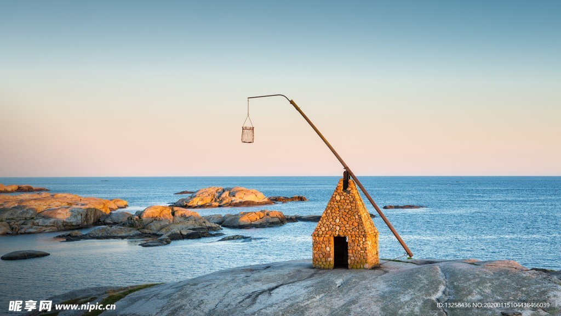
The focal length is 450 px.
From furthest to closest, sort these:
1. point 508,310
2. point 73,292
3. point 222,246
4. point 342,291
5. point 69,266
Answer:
point 222,246 > point 69,266 > point 73,292 > point 342,291 > point 508,310

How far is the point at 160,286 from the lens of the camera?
33406 millimetres

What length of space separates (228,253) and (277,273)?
36952 mm

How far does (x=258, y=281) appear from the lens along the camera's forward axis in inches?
1072

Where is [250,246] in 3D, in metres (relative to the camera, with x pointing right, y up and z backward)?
(-4.72, -13.64, -70.31)

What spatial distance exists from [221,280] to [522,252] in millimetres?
53232

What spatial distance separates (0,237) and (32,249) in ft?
53.5

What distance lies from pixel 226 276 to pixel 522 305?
17.0 meters

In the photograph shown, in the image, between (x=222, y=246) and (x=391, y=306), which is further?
(x=222, y=246)

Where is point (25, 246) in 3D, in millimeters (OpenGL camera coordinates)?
(-38951, -13514, -69250)

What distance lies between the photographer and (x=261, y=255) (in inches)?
2472

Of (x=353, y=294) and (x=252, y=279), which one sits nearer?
(x=353, y=294)

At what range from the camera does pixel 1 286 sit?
1753 inches

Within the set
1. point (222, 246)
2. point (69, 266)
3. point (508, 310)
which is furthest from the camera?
point (222, 246)

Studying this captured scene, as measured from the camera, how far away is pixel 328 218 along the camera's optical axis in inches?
1126

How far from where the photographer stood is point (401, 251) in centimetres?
6562

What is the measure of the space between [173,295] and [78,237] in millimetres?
56839

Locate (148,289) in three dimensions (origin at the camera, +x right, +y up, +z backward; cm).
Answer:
(-960, -956, -3291)

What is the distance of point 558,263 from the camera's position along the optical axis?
57.7 metres

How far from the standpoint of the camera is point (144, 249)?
66625 mm

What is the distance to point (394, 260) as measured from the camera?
3272cm

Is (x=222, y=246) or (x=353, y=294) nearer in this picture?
(x=353, y=294)

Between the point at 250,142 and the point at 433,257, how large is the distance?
41689mm
